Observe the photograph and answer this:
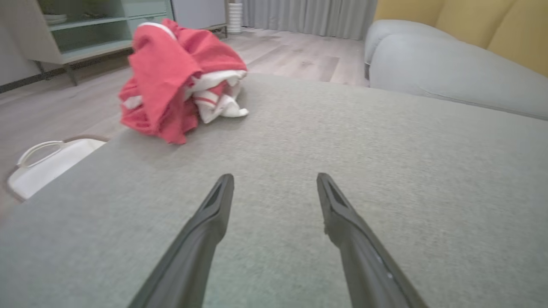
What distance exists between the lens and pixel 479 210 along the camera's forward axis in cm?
16.2

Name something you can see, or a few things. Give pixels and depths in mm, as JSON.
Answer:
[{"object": "yellow backrest", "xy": [471, 21], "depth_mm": 1384}, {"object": "white basket", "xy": [47, 164], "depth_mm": 534}, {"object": "garment", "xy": [180, 81], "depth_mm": 192}]

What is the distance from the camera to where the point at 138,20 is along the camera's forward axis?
1514 millimetres

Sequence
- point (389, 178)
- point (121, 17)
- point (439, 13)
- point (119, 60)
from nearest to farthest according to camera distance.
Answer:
point (389, 178)
point (121, 17)
point (119, 60)
point (439, 13)

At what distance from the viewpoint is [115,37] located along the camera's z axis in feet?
5.00

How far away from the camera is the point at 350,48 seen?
2.56 meters

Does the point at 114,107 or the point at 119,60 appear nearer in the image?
the point at 114,107

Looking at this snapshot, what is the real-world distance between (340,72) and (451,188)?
5.883 ft

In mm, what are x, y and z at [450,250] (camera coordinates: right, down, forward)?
(122, 60, 140)

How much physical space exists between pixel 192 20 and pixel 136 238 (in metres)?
2.47

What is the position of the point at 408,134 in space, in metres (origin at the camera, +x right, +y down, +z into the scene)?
(0.157, -0.034, 0.242)

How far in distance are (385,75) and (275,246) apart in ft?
3.06

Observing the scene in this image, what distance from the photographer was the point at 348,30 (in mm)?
3080

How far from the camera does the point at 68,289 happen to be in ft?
0.43

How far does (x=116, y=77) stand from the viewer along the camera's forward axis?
4.657 ft

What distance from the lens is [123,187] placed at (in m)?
0.19

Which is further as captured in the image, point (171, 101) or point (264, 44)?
point (264, 44)

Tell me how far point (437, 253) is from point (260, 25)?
403.6 centimetres
